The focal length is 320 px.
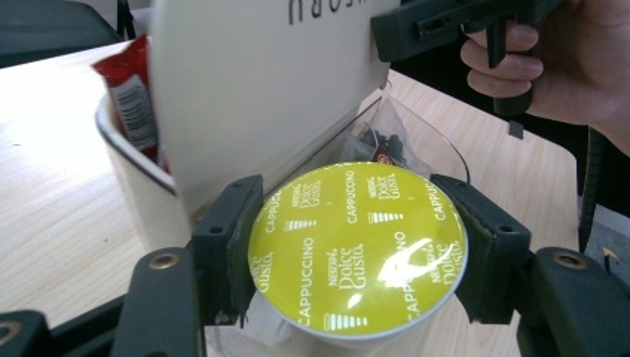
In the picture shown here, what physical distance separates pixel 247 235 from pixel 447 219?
0.049 metres

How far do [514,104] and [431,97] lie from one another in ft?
0.871

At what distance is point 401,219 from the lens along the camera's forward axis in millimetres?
78

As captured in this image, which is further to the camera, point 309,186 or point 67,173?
point 67,173

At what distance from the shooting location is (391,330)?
62 millimetres

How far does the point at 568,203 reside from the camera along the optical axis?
1.206 feet

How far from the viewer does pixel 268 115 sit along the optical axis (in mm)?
121

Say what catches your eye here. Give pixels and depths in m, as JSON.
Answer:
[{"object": "yellow-lidded coffee capsule", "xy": [358, 244], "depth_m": 0.075}]

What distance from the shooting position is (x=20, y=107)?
0.317 metres

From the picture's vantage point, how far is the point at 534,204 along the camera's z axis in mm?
355

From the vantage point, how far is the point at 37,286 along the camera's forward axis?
0.206 meters

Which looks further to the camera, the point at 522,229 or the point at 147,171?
the point at 147,171

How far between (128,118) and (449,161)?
0.177 m

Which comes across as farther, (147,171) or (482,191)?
(482,191)

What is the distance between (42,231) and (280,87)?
0.228 metres

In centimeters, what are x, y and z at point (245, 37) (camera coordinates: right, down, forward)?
(-2.1, -4.2, 9.6)

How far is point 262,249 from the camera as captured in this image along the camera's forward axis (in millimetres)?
79

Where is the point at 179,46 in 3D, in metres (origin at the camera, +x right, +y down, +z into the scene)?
(-0.033, -0.032, 0.078)
